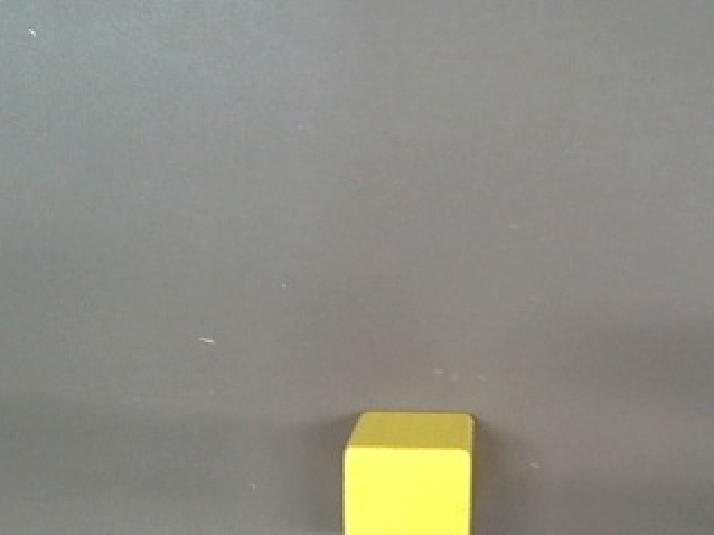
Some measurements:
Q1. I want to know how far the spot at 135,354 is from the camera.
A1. The z-distance from the camera to the spot at 135,354 is 39.6 centimeters.

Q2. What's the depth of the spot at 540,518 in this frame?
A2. The camera sees the spot at 540,518 at a depth of 38.0 centimeters.

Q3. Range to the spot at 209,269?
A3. The camera is separated from the spot at 209,269 by 38.5 centimeters.

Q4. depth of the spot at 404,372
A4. The z-distance from the camera to the spot at 404,372 is 38.0 centimeters.

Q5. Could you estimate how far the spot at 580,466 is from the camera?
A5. Seen from the camera, the spot at 580,466 lies at a depth of 37.4 centimeters.

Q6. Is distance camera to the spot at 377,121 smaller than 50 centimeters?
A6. yes

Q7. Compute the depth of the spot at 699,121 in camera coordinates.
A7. Relative to the camera, the spot at 699,121 sits at a depth of 34.5 centimeters.

